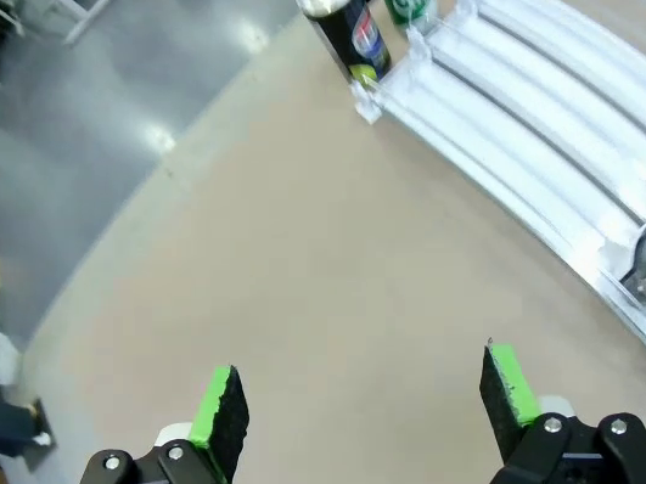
Input: Guess how far the point at (99,141) is from the lens.
Output: Looks like 1.93 m.
Input: Give me the range from the camera to the point at (18,293).
Output: The depth is 1.95 m.
Input: Which one is more distant from the lens: the point at (57,28) or the point at (45,170)?
Output: The point at (57,28) is further.
Input: depth from camera for the point at (104,172)
Output: Around 1.85 m.
Input: How far off is the point at (89,299) from whoever took this picture?
Output: The depth is 1.70 m.
